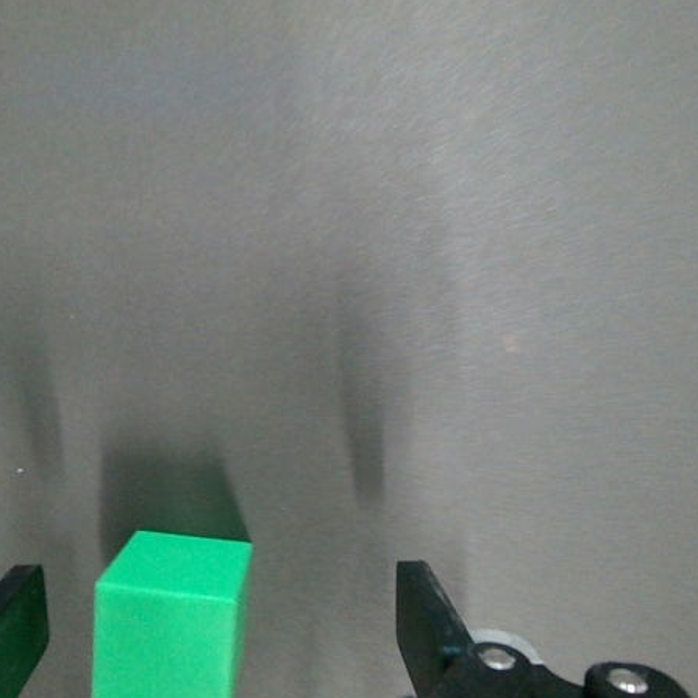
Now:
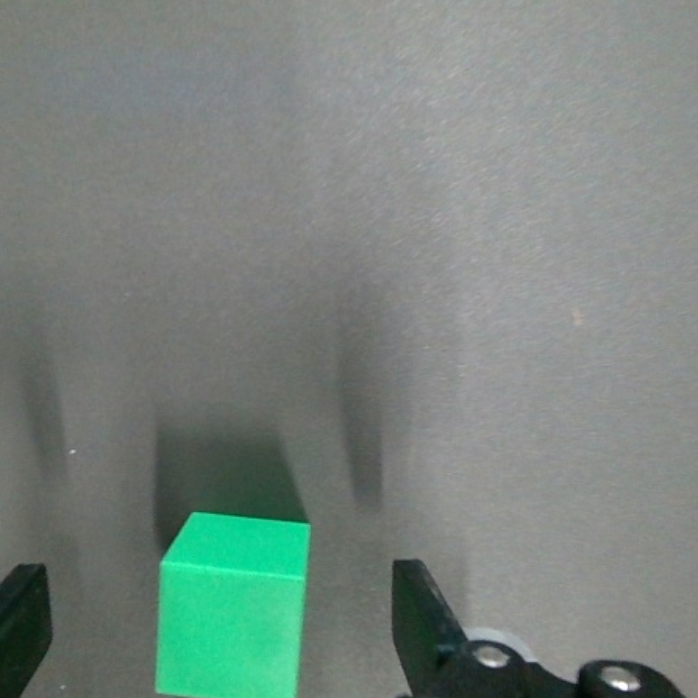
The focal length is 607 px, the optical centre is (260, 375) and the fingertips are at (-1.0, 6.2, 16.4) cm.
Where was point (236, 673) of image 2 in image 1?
[171, 693]
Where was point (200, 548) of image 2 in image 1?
[137, 569]
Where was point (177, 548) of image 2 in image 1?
[114, 569]
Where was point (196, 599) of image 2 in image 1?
[132, 620]
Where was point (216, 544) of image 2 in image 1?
[152, 564]
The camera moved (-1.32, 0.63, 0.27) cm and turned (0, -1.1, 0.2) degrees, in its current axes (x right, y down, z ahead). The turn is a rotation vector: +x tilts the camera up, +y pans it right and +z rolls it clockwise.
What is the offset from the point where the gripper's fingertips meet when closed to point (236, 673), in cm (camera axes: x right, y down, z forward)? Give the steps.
Same point in image 1: (171, 693)
Lens distortion: small
Corrected for the turn = (171, 693) rotated by (0, 1.1, -0.2) degrees = (184, 692)
Shift in x = 184 - 236 = -52 px
Pixels from centre = 184 - 260 = -76 px
Depth = (focal length * move right - pixels from centre * move ahead) / shift = (607 * (-1.32) - (-76) * 0.27) / (-52) = (-801.24 - (-20.52)) / (-52) = -780.72 / (-52) = 15.0 cm
Right of the camera = (x - centre x) * depth / focal length = (236 - 260) * 15.0 / 607 = -0.6 cm
Down from the camera = (y - centre y) * depth / focal length = (673 - 375) * 15.0 / 607 = 7.4 cm
From the fingertips = (right, down, depth) - fingertips = (-0.6, 7.4, 15.0) - (-1.0, 6.2, 16.4) = (0.4, 1.2, -1.4) cm
Would the fingertips close on that exact spot? maybe
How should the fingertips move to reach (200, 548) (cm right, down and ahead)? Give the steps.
Same point in image 1: (137, 569)
Lens distortion: small
Corrected for the turn = (137, 569) rotated by (0, 1.1, -0.2) degrees = (150, 569)
Shift in x = 150 - 200 = -50 px
Pixels from centre = 150 - 260 = -110 px
Depth = (focal length * move right - pixels from centre * move ahead) / shift = (607 * (-1.32) - (-110) * 0.27) / (-50) = (-801.24 - (-29.7)) / (-50) = -771.54 / (-50) = 15.4 cm
Right of the camera = (x - centre x) * depth / focal length = (200 - 260) * 15.4 / 607 = -1.5 cm
Down from the camera = (y - centre y) * depth / focal length = (548 - 375) * 15.4 / 607 = 4.4 cm
From the fingertips = (right, down, depth) - fingertips = (-1.5, 4.4, 15.4) - (-1.0, 6.2, 16.4) = (-0.5, -1.8, -1.0) cm
Would the fingertips close on that exact spot? no
